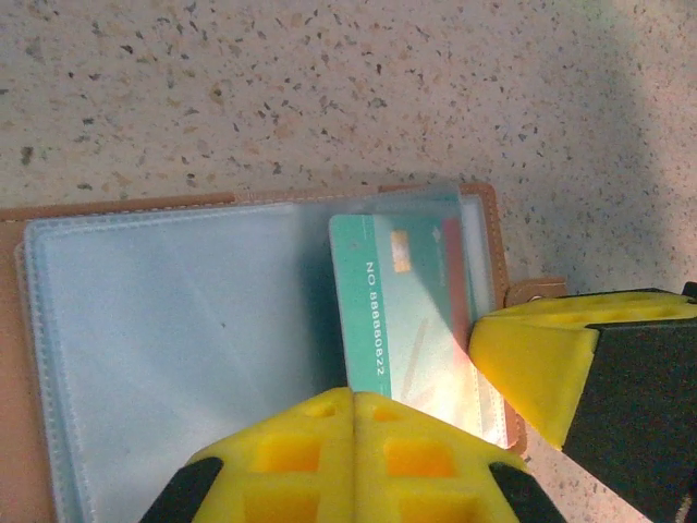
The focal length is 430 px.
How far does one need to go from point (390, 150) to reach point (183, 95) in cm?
6.6

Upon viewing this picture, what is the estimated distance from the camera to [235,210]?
0.12 meters

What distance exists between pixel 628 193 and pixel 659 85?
0.245ft

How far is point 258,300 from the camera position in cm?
11.7

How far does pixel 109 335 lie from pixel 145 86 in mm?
63

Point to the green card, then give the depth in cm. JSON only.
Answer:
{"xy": [398, 316], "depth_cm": 12.3}

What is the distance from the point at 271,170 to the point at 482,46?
4.21 inches

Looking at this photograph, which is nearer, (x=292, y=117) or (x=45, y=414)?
(x=45, y=414)

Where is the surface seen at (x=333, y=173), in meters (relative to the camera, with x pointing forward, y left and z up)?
(0.132, 0.005, 0.027)

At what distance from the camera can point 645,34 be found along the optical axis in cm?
23.1

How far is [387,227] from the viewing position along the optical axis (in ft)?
0.39

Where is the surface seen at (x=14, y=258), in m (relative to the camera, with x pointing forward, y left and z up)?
(0.092, 0.073, 0.000)

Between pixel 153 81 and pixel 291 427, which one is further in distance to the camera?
pixel 153 81

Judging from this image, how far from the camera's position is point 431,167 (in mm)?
151

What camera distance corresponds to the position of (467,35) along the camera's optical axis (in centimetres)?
16.4

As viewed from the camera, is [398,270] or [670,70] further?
[670,70]

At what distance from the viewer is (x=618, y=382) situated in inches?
4.33

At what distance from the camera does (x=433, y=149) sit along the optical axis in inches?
6.00
